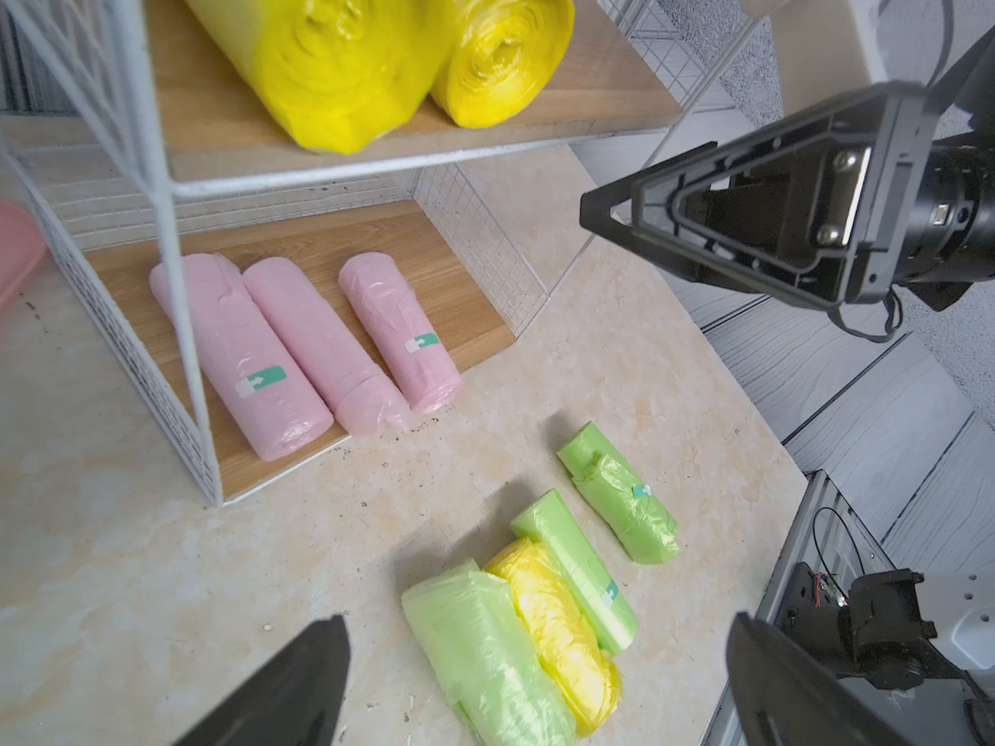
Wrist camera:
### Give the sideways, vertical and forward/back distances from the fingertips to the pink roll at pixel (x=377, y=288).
4.7 in to the left, 0.3 in up and 10.8 in forward, gripper frame.

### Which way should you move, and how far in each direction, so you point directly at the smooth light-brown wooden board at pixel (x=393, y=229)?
Adjust 5.4 in to the left and 1.5 in up.

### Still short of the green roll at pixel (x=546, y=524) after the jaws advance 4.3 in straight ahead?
yes

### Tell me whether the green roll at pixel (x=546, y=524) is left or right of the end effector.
right

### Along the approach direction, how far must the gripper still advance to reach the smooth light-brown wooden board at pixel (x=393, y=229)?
About 15.5 in along the axis.

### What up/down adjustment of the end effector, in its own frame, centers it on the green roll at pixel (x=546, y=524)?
The TCP, moving up or down in the end effector's frame to center on the green roll at pixel (x=546, y=524), needs to go 6.1 in down.

